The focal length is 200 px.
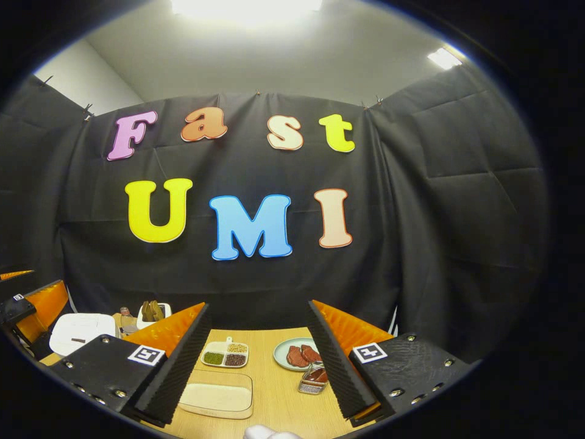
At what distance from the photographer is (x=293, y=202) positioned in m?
0.903

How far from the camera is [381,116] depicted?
3.522 feet

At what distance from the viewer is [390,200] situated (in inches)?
39.00

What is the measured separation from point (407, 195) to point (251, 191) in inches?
31.23

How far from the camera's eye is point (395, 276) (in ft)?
2.839

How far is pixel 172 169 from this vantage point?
2.470 feet

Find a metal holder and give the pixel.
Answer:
(314, 378)

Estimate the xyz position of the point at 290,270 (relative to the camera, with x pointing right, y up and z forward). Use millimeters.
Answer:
(-2, -258, 861)

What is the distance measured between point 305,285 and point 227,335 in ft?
1.406

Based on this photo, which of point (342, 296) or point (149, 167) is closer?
point (149, 167)

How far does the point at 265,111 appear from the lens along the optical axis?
3.140 ft

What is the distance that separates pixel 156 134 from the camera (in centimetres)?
74.8

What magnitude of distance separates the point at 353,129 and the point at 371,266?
0.924 meters

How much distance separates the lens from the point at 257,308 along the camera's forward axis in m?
0.804

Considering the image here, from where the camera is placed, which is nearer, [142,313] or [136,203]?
[142,313]

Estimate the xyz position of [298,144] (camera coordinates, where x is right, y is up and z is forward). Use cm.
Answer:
(4.3, 44.0, 96.6)

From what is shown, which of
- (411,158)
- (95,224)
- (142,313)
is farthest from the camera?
(411,158)

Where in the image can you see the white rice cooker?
(82, 332)

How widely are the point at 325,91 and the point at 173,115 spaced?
109.6cm

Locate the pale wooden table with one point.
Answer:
(286,402)
